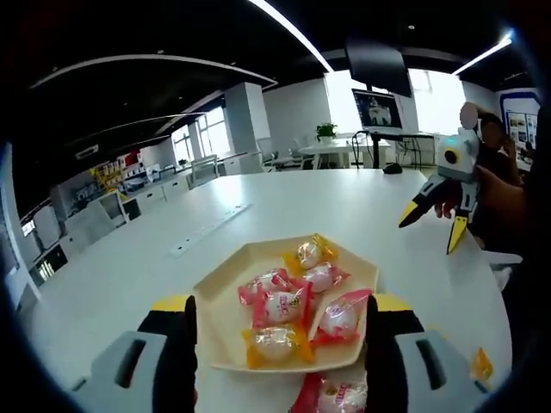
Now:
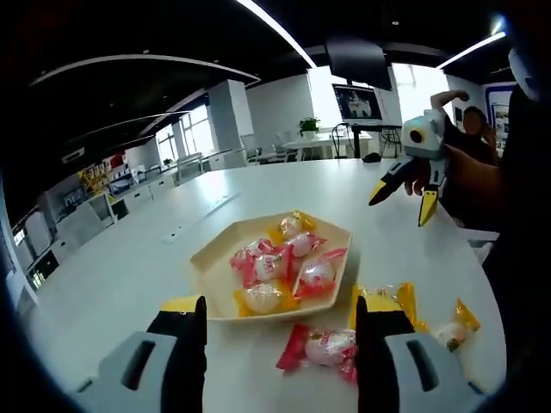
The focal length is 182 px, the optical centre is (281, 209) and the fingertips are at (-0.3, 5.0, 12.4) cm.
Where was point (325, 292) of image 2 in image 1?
[346, 342]
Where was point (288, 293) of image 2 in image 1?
[304, 340]
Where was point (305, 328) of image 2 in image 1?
[319, 377]
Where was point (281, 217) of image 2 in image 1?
[298, 241]
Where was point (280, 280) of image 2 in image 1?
[295, 323]
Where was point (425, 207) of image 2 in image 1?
[455, 235]
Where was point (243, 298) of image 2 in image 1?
[252, 341]
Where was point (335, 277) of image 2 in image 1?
[358, 323]
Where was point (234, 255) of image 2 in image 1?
[244, 286]
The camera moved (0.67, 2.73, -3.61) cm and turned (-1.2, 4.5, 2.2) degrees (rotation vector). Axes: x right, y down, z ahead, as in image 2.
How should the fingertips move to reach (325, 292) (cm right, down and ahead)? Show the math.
Match in image 1: (346, 342)
Lens distortion: too large to triangulate
Depth by eye ≈ 15.4 cm
Right of the camera ≈ 4.2 cm
Down from the camera ≈ 7.7 cm
Offset = (right, down, depth) − fingertips = (4.2, 7.7, 15.4) − (-0.3, 5.0, 12.4) = (4.5, 2.7, 3.0) cm
Between the fingers? no
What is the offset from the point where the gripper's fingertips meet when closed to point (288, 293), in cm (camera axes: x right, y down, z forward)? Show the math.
Match in image 1: (304, 340)
Lens distortion: too large to triangulate
Depth by eye ≈ 16.1 cm
Right of the camera ≈ 0.7 cm
Down from the camera ≈ 8.0 cm
Offset = (right, down, depth) − fingertips = (0.7, 8.0, 16.1) − (-0.3, 5.0, 12.4) = (1.0, 3.0, 3.7) cm
Between the fingers? no
